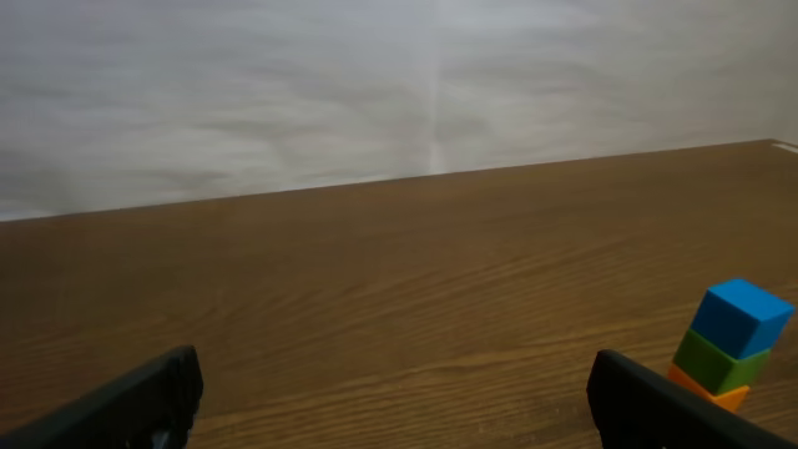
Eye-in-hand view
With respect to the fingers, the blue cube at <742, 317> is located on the right.
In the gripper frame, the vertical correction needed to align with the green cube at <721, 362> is 4.2 inches down.
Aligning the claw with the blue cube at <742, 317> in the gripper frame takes 7.6 inches to the right and 2.9 inches down.
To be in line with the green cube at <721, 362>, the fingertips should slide 7.5 inches to the right.
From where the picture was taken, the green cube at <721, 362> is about 9.5 inches away.
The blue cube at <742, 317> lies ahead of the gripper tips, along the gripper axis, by 4.9 inches.
